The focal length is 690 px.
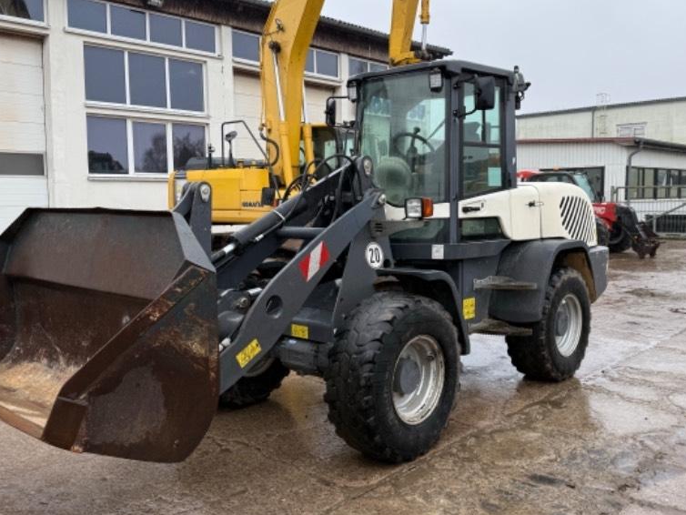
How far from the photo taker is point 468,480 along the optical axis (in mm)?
3860

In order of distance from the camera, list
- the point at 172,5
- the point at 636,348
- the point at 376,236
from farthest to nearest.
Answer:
the point at 172,5, the point at 636,348, the point at 376,236

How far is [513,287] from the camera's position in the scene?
520cm

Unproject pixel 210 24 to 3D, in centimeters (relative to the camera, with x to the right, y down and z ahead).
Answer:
(-314, -554, 1647)

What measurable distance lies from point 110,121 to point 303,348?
12324mm

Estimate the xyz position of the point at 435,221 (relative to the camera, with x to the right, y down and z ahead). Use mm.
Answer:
(657, -256, 4901)

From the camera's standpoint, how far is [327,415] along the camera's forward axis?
506cm

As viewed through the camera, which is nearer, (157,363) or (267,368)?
(157,363)

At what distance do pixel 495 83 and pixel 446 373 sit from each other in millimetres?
2024

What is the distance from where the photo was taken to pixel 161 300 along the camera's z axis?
2.87 meters

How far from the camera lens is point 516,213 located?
5.41m

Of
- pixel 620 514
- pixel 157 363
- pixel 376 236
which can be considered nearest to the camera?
pixel 157 363

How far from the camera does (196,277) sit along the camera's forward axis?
9.73ft

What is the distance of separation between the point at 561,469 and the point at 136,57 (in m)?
13.9

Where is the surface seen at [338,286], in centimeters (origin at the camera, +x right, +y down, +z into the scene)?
(-2, 17, 417)

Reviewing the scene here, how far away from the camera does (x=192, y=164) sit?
41.6 ft

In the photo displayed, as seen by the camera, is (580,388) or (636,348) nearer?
(580,388)

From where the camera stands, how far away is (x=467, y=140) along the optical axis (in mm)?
4955

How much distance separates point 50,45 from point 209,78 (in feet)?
12.1

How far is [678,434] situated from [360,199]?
103 inches

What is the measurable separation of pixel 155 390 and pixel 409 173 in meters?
2.72

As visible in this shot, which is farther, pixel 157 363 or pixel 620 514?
pixel 620 514

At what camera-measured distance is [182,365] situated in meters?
2.95
